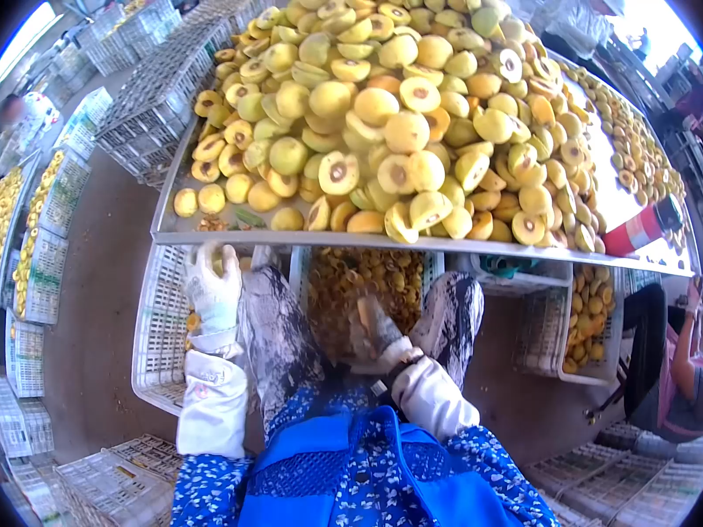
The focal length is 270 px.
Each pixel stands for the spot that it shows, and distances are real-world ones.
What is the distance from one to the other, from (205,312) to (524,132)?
0.564 m

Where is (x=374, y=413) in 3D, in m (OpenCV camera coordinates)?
(0.031, 0.198, 0.316)

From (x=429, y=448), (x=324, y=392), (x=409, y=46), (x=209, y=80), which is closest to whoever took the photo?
(x=429, y=448)

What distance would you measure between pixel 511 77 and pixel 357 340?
1.843 ft

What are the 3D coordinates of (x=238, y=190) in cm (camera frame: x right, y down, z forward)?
(-22.1, -14.5, 48.3)

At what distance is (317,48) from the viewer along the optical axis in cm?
33.4

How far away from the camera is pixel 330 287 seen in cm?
72.5

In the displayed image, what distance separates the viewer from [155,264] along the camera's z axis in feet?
2.023

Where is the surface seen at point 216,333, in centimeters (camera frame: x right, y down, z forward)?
(-17.4, 8.9, 31.0)

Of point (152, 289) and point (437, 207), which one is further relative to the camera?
point (152, 289)

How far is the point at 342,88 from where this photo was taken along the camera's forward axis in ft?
1.144

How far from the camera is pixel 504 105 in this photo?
1.187 ft

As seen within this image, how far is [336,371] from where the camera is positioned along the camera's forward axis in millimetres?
516

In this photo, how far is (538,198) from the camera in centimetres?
37.6

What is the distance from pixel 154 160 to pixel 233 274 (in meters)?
0.586

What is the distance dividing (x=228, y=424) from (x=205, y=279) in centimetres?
19.7

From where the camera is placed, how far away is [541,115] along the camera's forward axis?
34.0cm

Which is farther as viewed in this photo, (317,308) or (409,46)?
(317,308)

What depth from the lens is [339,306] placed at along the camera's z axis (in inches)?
27.87

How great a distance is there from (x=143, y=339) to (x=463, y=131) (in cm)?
88.5

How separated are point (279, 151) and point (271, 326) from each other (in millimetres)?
309

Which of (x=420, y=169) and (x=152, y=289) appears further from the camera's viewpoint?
(x=152, y=289)

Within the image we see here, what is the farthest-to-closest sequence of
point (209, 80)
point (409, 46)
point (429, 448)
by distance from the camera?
point (209, 80) → point (409, 46) → point (429, 448)
